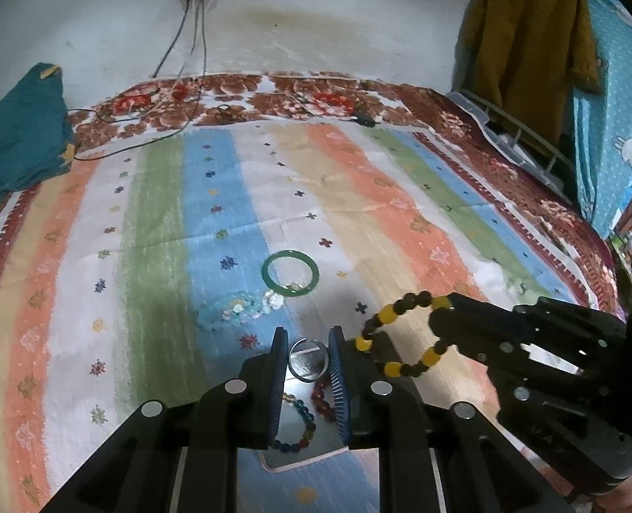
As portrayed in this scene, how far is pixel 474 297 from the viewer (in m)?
0.386

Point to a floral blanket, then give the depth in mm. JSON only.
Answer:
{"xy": [285, 92], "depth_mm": 802}

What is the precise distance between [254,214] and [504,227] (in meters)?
0.575

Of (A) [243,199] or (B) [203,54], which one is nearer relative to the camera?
(A) [243,199]

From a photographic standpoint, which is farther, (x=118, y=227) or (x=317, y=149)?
(x=317, y=149)

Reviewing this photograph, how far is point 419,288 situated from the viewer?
378mm

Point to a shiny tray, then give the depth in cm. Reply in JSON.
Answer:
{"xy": [303, 459], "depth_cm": 20.4}

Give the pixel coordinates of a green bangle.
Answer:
[290, 273]

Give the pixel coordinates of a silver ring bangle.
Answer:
[308, 360]

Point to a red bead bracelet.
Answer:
(322, 401)

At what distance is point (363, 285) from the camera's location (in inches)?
14.28

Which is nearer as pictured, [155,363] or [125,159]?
[155,363]

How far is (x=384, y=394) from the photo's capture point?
0.072m

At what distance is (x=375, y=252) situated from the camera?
1.338ft

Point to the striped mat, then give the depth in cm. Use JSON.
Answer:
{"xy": [348, 190], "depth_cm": 50.9}

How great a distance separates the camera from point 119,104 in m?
0.633

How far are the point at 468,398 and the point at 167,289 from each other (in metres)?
0.397

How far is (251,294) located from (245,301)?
12 mm

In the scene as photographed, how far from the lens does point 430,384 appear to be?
0.884 ft

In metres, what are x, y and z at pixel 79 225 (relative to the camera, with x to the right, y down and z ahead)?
(-0.410, -0.061, 0.343)

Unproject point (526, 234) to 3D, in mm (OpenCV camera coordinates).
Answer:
(554, -66, 562)

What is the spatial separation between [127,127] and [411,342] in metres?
0.857

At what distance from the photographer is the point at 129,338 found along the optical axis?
0.819 ft
